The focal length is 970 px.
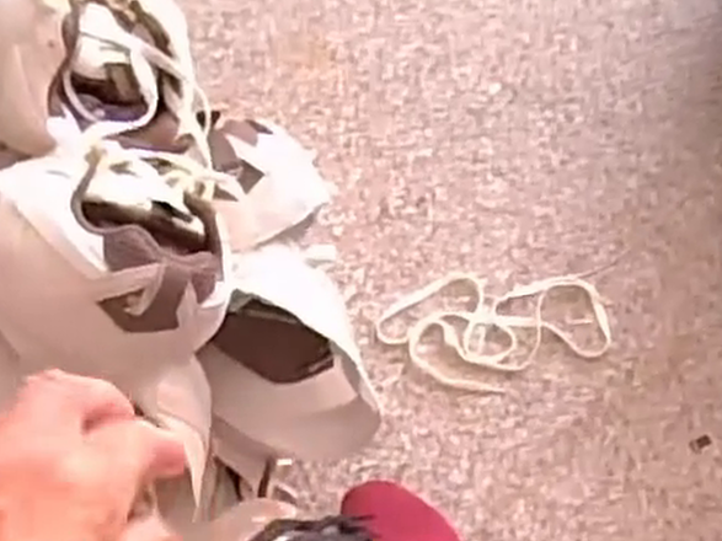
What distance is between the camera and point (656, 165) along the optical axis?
100.1 centimetres

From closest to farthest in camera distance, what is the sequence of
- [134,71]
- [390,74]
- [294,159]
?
[134,71] → [294,159] → [390,74]

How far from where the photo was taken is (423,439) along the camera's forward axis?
2.919 ft

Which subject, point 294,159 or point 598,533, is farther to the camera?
point 598,533

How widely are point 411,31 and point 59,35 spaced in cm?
64.4

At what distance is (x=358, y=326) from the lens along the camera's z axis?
0.965 metres

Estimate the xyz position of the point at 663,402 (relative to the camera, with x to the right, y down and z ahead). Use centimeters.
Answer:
(28.0, 12.2, 86.6)

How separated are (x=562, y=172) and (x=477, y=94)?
0.478 feet

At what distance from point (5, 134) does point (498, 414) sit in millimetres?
485

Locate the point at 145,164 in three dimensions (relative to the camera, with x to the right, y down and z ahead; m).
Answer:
(-0.123, -0.061, 0.588)

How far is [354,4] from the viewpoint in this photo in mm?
1192

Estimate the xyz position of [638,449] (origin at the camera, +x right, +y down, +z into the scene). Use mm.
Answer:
(252, 163, 849)

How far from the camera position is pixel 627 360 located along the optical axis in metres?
0.894

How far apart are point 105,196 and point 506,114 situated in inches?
24.52

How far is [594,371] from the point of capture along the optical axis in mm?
894

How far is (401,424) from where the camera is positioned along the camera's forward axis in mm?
903

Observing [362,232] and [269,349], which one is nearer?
[269,349]

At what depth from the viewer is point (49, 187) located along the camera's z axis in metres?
0.512

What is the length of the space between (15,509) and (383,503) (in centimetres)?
57.7

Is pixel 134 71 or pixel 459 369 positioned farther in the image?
pixel 459 369

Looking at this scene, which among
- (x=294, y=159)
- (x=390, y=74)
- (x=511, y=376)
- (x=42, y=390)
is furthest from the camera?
(x=390, y=74)

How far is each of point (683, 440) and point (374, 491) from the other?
0.931 feet

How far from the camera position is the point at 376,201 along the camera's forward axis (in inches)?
40.76
